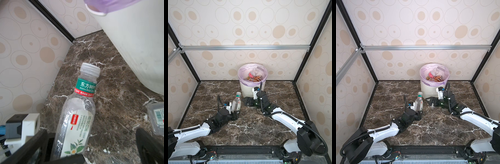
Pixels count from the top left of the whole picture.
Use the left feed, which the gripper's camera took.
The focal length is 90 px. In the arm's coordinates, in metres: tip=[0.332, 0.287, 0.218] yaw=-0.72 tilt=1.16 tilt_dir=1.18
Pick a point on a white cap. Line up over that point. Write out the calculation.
White cap: pixel (90, 68)
Where the gripper would land: (139, 140)
Gap right in the image ≈ -0.017 m
Gap up in the image ≈ 0.104 m
Image right, in the arm's axes = (cos(yaw), sin(yaw)) = (cos(-0.72), sin(-0.72)) = (0.752, -0.659)
Image up, in the arm's axes = (-sin(yaw), cos(yaw)) = (0.659, 0.752)
Move = gap right × image right + gap up × image up = -0.017 × (0.752, -0.659) + 0.104 × (0.659, 0.752) = (0.056, 0.089) m
Goal = tip + move = (0.332, 0.287) + (0.056, 0.089) = (0.388, 0.376) m
Length of the move = √(0.056² + 0.089²) = 0.105 m
Lined up before moving (within 0.02 m)? 0.105 ≥ 0.02, so no
